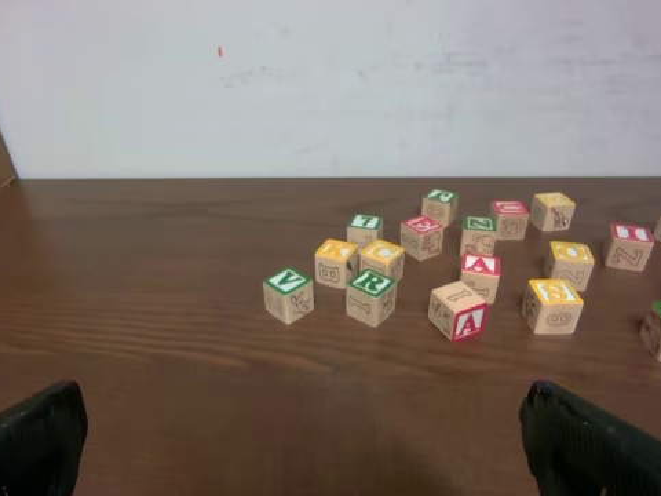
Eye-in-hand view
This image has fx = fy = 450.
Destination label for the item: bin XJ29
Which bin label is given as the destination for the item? The destination bin label is XJ29.
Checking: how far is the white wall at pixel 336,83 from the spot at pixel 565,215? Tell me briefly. That's roughly 303 millimetres.
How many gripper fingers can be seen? Two gripper fingers can be seen.
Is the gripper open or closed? The gripper is open.
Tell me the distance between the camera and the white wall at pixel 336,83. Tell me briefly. Roughly 562 millimetres from the viewpoint.
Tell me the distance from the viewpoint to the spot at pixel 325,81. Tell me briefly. 562 millimetres.
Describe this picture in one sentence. Wooden letter blocks with green, yellow and red faces are scattered on a dark brown wooden surface in front of a pale wall, with two black gripper fingers at the bottom corners.
